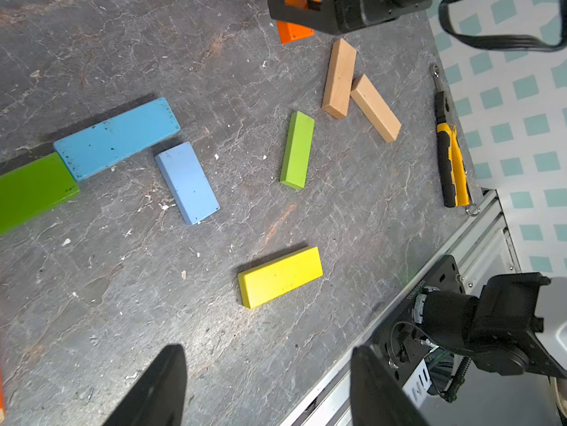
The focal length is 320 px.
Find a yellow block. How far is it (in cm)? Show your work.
Pixel: (288, 272)
Opposite edges: (274, 260), (286, 292)
Apparent span = sqrt((286 - 274)^2 + (292 - 260)^2) = 34 px
Physical span ≈ 3.1 cm
Distance from the camera = focal length * physical span / apparent span = 320 * 3.1 / 34 = 29.2 cm
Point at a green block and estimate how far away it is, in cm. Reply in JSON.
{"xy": [27, 191], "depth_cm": 20.0}
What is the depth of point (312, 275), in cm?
31.5
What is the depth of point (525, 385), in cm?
55.1
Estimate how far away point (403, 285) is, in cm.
41.3
